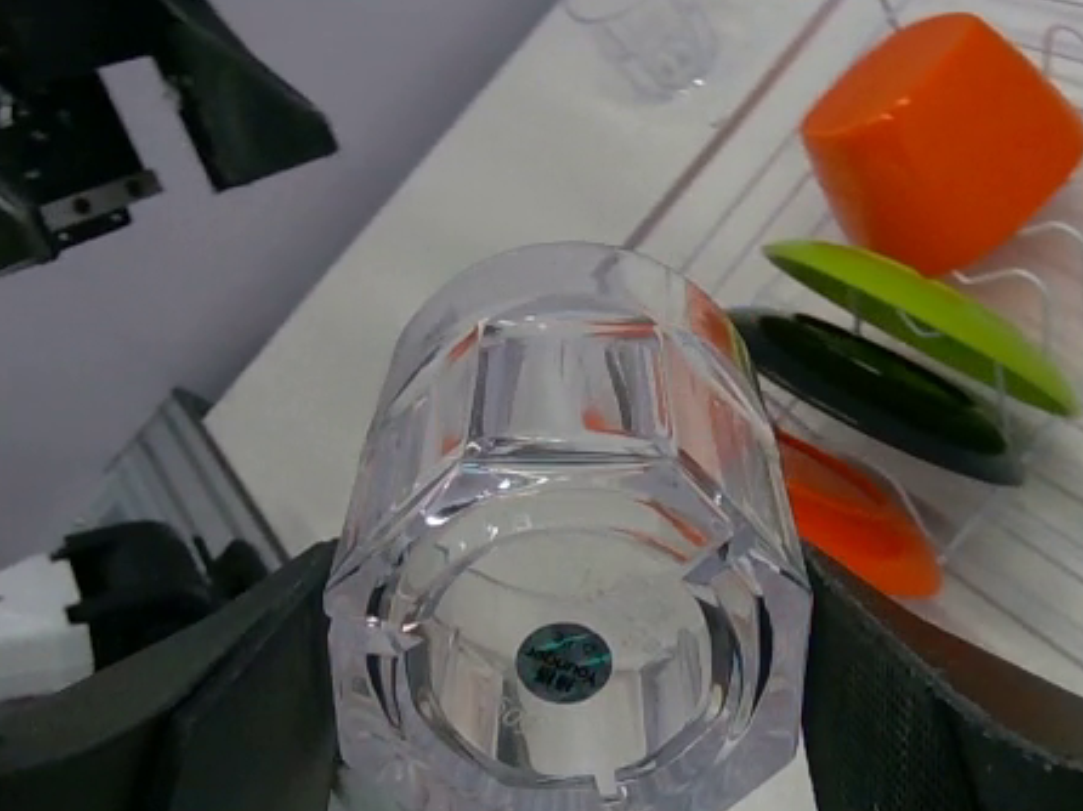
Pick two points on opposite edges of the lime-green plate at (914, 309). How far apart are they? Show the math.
True span: about 12.6 cm
Edges: (790, 240), (1074, 393)
Span in pixels = sqrt((1074 - 790)^2 + (393 - 240)^2) = 323 px
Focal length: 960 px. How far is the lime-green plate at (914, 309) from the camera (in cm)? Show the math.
Depth = focal length * true span / span in pixels = 960 * 12.6 / 323 = 37.4 cm
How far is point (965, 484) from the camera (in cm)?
45.1
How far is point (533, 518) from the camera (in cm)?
11.5
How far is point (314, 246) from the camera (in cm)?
82.7
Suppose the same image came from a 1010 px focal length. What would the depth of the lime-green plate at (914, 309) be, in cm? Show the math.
Depth = focal length * true span / span in pixels = 1010 * 12.6 / 323 = 39.4 cm
